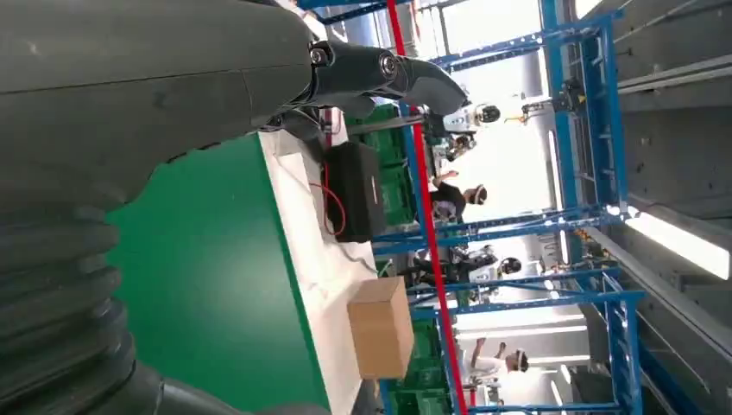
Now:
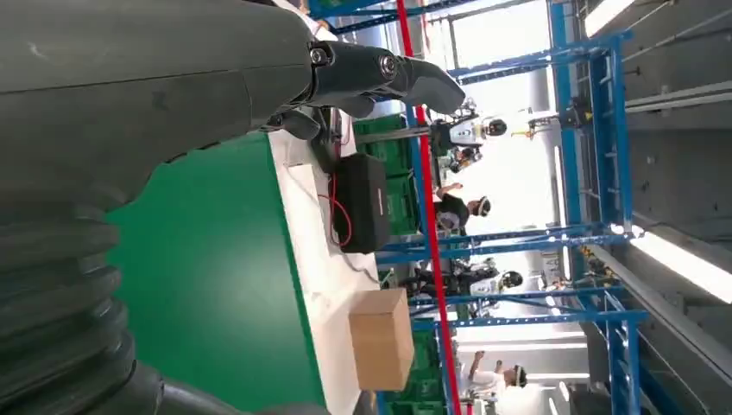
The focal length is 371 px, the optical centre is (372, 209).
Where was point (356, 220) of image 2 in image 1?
[350, 209]
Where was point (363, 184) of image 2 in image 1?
[356, 173]
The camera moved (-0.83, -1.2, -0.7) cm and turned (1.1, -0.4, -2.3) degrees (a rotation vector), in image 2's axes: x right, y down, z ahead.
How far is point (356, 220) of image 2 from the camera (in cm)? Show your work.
In image 1: (350, 209)
Lens distortion: small
With the camera's turn undone = (350, 209) rotated by (-1.1, 0.4, 2.3) degrees = (352, 215)
Parallax in y = 215 − 220 = -5 px, too small to triangulate
Depth by eye ≈ 96.3 cm
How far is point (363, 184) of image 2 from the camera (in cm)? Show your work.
In image 1: (356, 173)
Lens distortion: small
With the camera's turn undone = (356, 173) rotated by (-1.1, 0.4, 2.3) degrees = (360, 180)
Parallax in y = 180 − 184 = -4 px, too small to triangulate
Depth by eye ≈ 96.0 cm
